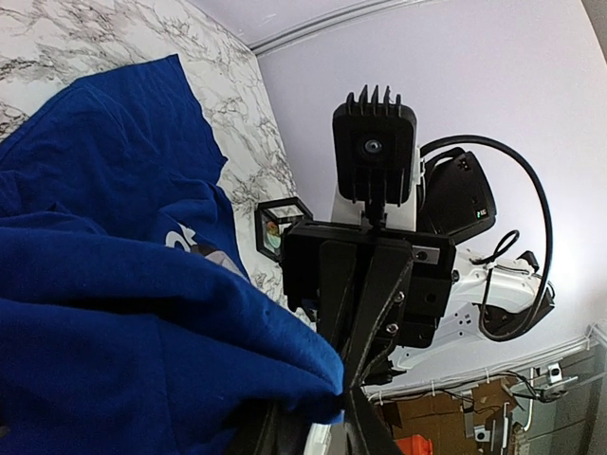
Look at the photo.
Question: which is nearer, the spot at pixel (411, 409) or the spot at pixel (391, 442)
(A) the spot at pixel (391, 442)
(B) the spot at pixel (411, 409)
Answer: A

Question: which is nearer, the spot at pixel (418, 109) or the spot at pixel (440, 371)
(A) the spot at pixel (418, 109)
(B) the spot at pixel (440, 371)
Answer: A

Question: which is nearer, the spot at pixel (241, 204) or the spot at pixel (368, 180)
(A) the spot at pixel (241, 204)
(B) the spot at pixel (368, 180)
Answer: B

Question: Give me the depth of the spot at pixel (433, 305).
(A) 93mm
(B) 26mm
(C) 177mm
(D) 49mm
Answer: C

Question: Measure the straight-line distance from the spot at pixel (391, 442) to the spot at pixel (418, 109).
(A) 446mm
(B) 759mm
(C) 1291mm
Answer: B

